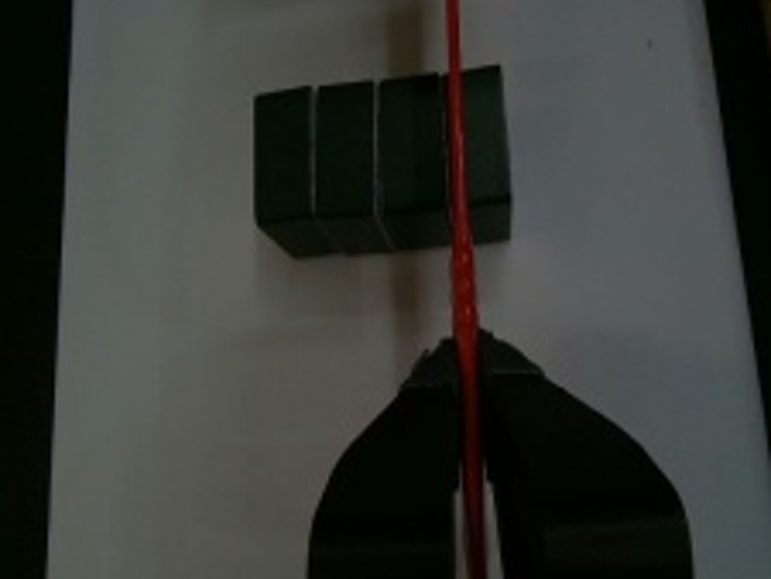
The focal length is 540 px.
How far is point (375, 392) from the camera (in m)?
0.180
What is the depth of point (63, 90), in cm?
20.7
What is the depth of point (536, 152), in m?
0.186
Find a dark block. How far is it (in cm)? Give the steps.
Position in the image: (286, 210)
Opposite edges: (254, 179), (308, 172)
Size in pixels = sqrt((308 - 254)^2 + (179 - 172)^2) = 54 px
True size ≈ 1.7 cm
Depth = focal length * true size / size in pixels = 540 * 1.7 / 54 = 17.0 cm
